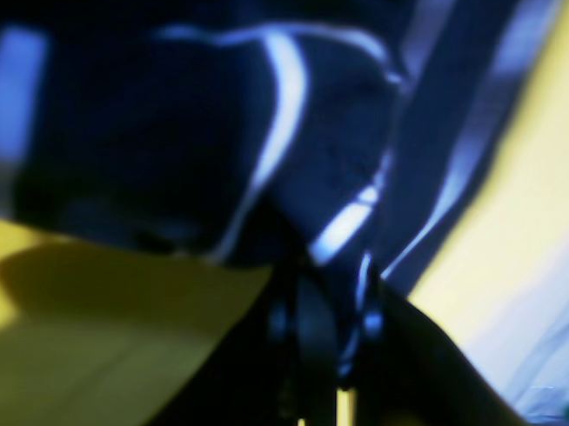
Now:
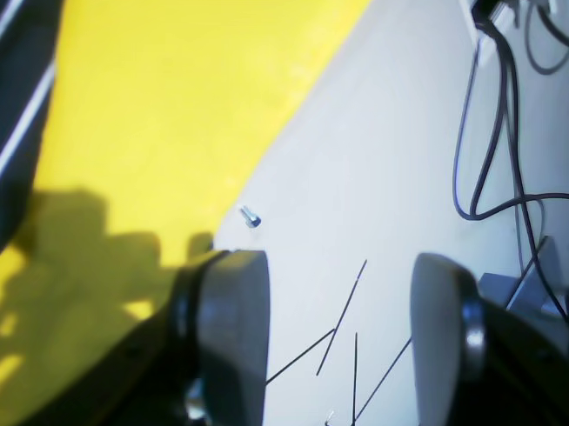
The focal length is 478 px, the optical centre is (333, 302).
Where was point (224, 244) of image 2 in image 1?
out of view
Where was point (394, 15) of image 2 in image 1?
out of view
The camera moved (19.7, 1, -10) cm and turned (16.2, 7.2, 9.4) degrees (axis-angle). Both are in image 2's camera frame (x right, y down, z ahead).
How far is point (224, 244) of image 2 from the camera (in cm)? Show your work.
In image 1: out of view, so can't triangulate
Estimated depth: about 35.0 cm
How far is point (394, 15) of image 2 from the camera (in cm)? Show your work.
In image 1: out of view, so can't triangulate
Estimated depth: about 39.2 cm
